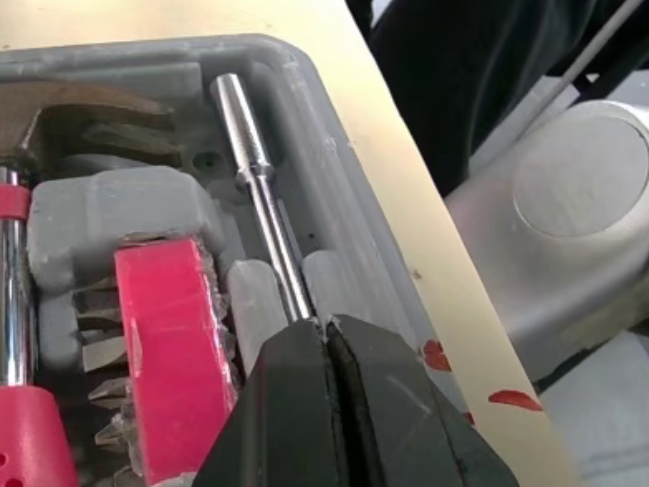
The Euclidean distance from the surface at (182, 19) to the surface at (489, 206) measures 6 inches.
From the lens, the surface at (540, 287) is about 11 inches away.
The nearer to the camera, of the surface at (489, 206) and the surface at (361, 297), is the surface at (361, 297).
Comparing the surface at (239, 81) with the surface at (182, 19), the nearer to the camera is the surface at (239, 81).
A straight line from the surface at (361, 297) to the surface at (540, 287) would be 7 inches long.
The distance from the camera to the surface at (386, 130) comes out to 7 inches.
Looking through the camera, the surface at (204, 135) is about 6 inches away.
